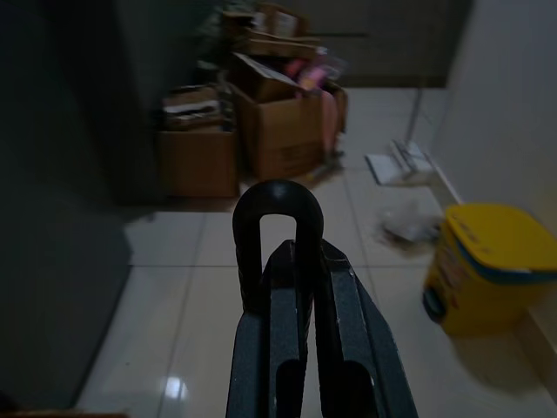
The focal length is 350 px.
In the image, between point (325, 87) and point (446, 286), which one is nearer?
point (446, 286)

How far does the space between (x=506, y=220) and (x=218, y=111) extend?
91.2cm

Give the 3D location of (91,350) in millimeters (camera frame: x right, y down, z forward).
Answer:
(-454, 349, 842)

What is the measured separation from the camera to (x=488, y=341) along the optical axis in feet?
2.966

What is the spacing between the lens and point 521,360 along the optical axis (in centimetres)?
87.0

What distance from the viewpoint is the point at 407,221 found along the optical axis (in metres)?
1.130

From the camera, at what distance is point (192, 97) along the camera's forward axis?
3.869ft

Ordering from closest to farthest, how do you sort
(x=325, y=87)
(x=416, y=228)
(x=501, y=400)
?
(x=501, y=400) < (x=416, y=228) < (x=325, y=87)

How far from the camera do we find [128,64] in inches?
38.61

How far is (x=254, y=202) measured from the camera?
86 mm

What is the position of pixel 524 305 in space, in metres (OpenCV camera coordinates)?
(0.591, 0.236, 0.831)

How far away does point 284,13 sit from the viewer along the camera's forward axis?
1.318m

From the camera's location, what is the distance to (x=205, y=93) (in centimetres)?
118.2

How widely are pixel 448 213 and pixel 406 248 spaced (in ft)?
1.008

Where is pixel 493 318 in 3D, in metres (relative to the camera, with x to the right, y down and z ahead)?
(0.533, 0.275, 0.855)

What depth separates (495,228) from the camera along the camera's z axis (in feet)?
2.708

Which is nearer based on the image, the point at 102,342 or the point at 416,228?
the point at 102,342

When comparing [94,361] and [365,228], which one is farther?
[365,228]

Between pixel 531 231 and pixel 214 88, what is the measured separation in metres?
1.018

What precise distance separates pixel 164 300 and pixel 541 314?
977mm

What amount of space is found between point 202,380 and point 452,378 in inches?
23.94

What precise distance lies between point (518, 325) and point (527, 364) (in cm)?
9.3

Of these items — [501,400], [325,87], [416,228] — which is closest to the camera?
[501,400]
